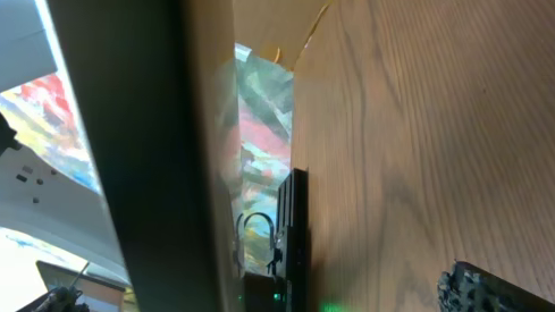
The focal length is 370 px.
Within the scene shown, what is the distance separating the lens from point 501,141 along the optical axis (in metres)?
0.254

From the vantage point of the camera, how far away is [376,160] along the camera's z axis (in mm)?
392

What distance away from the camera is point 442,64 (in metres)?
0.342

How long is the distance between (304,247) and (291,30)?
1.620ft

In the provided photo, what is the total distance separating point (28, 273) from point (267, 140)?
1.901 metres

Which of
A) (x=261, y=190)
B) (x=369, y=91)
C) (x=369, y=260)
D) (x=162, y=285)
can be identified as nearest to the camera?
(x=162, y=285)

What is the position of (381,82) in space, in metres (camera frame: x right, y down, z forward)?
(0.118, -0.084, 0.434)

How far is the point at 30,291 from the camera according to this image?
2.232 metres

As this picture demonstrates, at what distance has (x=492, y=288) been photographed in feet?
0.268

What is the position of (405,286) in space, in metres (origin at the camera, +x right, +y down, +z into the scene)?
(0.099, 0.101, 0.290)

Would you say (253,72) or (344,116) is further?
(253,72)

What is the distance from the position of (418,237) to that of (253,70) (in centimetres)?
65.4

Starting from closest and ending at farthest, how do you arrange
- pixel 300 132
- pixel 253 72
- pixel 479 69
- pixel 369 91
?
pixel 479 69 → pixel 369 91 → pixel 300 132 → pixel 253 72

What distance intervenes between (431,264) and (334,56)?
16.37 inches

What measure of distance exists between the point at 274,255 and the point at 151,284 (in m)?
0.431

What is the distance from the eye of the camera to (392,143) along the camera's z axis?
37.3 cm

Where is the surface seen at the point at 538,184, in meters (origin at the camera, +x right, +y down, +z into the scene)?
(0.148, 0.016, 0.221)

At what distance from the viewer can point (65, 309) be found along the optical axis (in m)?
0.084

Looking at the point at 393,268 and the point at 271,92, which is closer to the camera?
the point at 393,268

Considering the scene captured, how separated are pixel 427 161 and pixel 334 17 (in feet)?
1.449

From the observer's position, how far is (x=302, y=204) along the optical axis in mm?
521

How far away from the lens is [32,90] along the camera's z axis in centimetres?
95.1

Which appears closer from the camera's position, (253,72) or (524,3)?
(524,3)
